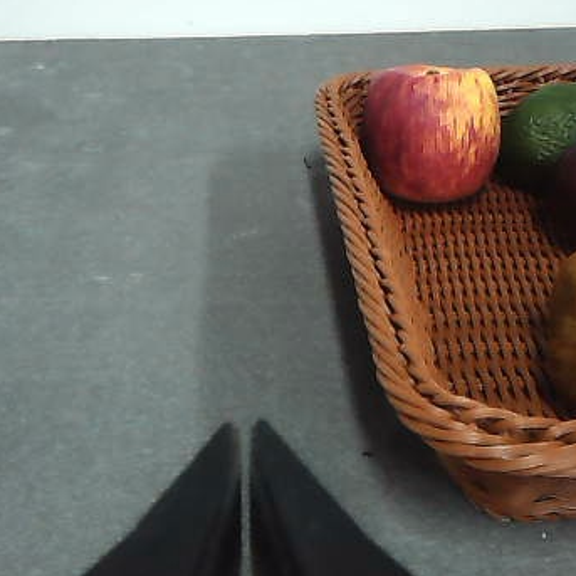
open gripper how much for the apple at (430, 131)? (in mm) Around 68 millimeters.
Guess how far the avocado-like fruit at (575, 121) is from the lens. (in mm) Around 384 millimeters.
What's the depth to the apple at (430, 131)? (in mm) Around 370 millimeters.
